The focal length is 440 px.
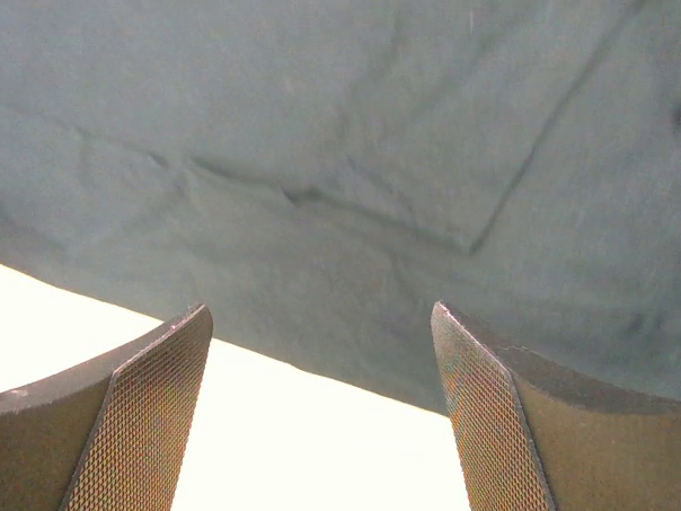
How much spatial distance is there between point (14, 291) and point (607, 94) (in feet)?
1.523

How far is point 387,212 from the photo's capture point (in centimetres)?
27.1

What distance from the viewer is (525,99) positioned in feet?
0.809

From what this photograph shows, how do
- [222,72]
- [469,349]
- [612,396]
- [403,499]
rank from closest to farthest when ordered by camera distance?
1. [612,396]
2. [469,349]
3. [403,499]
4. [222,72]

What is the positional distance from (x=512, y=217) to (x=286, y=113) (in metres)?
0.158

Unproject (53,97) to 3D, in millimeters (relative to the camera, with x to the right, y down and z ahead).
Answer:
(-243, -134, 368)

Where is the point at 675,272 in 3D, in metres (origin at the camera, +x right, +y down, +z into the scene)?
(0.169, 0.009, 0.221)

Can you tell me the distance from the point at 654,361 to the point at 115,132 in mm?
388

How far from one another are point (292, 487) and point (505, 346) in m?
0.233

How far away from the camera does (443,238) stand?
10.21 inches

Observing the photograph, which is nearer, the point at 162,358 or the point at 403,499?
the point at 162,358

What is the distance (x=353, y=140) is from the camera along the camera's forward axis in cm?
27.9

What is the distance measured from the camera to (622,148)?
230 millimetres

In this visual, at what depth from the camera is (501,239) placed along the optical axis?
0.817ft

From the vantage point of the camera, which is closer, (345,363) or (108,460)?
(108,460)

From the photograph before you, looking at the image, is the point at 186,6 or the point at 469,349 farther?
the point at 186,6

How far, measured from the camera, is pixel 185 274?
31.8cm

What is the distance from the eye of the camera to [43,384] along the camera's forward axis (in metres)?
0.085

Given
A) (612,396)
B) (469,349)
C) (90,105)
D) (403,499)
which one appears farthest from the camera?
(90,105)

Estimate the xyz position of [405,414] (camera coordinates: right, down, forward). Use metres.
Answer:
(0.038, 0.094, 0.262)

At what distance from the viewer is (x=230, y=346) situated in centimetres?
30.3

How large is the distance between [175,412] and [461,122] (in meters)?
0.217

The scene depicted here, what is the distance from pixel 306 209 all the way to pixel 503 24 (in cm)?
15.9
